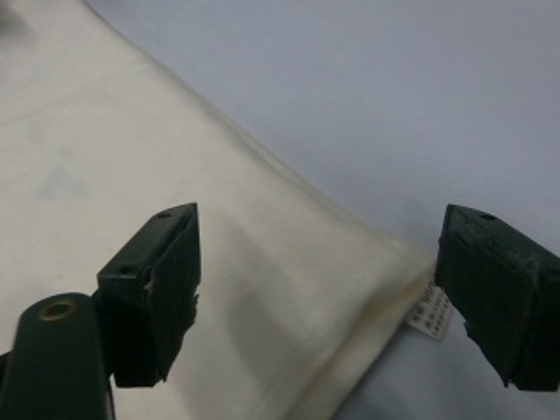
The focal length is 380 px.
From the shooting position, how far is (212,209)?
141 millimetres

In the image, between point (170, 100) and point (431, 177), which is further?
point (170, 100)

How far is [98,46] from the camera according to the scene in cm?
19.7

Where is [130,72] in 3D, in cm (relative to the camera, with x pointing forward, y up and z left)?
(18.4, 6.7, 7.3)

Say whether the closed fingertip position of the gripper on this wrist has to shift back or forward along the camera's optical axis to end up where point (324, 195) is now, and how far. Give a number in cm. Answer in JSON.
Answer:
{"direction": "forward", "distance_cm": 2.6}

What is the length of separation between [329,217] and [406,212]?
0.027 metres

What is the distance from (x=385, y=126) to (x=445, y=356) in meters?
0.087

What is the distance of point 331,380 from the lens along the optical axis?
0.109 meters

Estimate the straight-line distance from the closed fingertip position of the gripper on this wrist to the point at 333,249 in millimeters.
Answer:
19

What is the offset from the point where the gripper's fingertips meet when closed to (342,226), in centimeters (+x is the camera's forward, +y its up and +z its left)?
(1.9, 0.1, -1.2)

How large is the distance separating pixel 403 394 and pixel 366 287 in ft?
0.103

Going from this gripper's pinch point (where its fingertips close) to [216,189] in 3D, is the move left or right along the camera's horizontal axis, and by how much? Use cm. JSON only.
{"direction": "left", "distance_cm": 3.3}

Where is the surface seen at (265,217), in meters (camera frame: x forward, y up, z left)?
(0.136, -0.003, 0.005)

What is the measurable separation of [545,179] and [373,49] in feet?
0.297

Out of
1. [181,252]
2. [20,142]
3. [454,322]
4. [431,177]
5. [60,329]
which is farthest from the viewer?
[20,142]

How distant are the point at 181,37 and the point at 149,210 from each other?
0.102 metres

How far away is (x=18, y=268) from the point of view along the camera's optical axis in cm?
13.7

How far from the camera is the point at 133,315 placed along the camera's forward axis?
66 millimetres

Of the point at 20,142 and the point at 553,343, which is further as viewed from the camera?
the point at 20,142

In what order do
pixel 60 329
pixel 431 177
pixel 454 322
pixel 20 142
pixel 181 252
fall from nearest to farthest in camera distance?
pixel 60 329
pixel 181 252
pixel 454 322
pixel 431 177
pixel 20 142

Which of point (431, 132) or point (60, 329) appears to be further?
point (431, 132)

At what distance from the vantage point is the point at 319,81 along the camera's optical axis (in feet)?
0.551

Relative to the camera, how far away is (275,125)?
6.22 inches

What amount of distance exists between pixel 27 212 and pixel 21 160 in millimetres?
29

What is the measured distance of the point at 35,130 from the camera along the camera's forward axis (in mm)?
171

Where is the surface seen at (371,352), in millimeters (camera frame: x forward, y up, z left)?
(111, -42, -27)

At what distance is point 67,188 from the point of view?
0.502 feet
